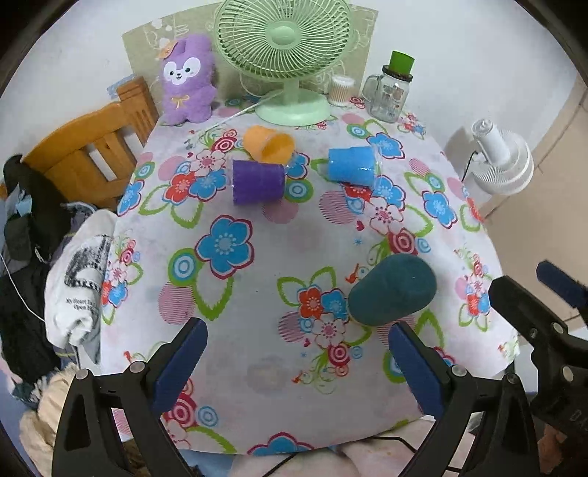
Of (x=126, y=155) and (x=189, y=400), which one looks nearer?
(x=189, y=400)

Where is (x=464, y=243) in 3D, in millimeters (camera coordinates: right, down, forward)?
(311, -23, 332)

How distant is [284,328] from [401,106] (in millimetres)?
540

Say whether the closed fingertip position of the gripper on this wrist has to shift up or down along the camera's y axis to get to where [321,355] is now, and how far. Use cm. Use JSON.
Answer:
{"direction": "down", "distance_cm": 8.7}

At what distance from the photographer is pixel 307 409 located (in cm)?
22.6

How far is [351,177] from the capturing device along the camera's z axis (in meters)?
0.329

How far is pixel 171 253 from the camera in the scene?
0.981 ft

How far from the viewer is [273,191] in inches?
12.05

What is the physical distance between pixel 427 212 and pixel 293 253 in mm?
254

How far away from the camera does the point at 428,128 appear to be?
2.063 ft

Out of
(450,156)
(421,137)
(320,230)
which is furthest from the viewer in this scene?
(450,156)

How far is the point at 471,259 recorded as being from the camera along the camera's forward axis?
1.045 ft

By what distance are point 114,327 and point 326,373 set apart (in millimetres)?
311

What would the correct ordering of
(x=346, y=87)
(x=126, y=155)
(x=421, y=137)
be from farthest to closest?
(x=126, y=155), (x=421, y=137), (x=346, y=87)

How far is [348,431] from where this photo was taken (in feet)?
0.701

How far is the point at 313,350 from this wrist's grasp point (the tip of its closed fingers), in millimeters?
152

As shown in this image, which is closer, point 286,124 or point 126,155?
point 286,124

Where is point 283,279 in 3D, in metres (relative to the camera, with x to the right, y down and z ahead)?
(-0.016, 0.031, 0.293)

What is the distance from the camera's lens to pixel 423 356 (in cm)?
7.7

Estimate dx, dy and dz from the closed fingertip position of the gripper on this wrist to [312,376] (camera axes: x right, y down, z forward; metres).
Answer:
(0.021, 0.111, 0.114)

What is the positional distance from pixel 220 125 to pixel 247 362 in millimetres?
473

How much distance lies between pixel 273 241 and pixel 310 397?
0.213 m

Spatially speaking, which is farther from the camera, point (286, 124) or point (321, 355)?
point (286, 124)

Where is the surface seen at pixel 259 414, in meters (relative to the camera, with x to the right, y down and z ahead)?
(-0.044, 0.192, 0.220)

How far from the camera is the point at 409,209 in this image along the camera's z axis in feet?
1.152

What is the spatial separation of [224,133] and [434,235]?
45.7 cm

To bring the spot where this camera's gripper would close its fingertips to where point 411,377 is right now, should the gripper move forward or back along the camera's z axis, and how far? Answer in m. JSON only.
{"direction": "back", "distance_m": 0.050}
